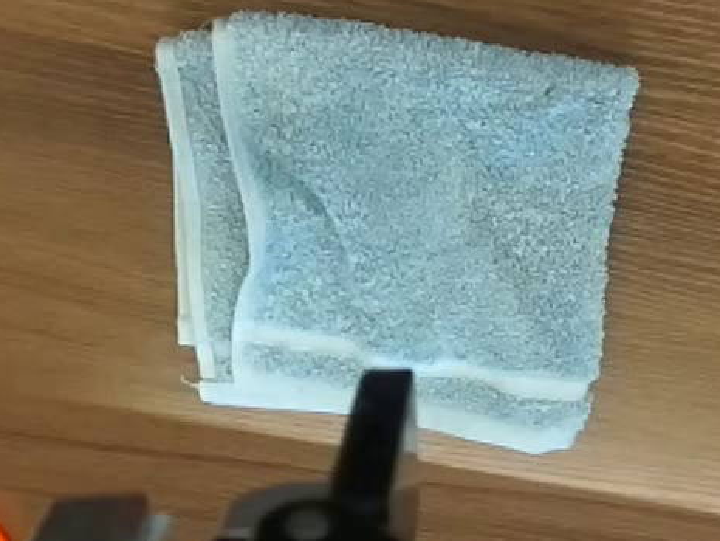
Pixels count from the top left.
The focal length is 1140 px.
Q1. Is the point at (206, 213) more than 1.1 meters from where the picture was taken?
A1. No

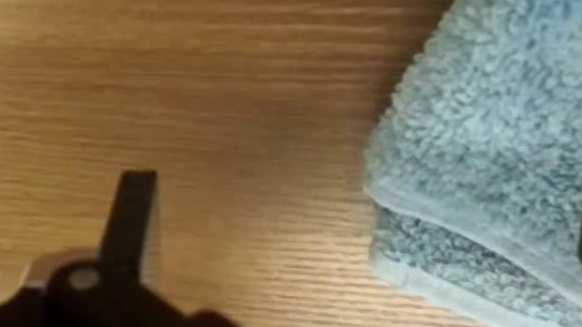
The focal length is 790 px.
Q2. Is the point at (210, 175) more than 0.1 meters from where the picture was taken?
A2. Yes

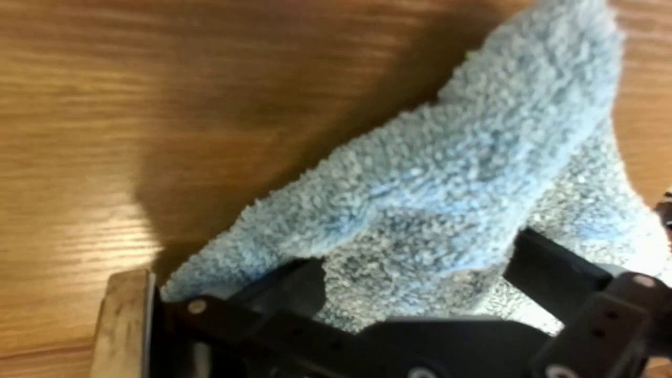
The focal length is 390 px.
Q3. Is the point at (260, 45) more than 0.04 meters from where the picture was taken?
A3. Yes

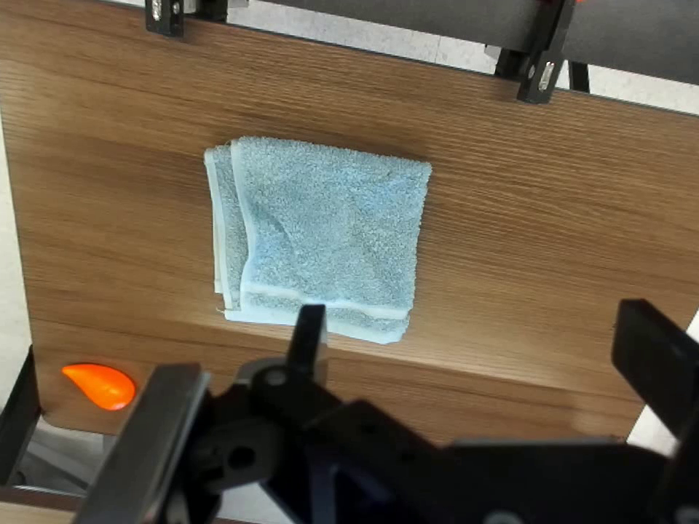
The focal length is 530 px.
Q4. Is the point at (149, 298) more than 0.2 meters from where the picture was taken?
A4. Yes

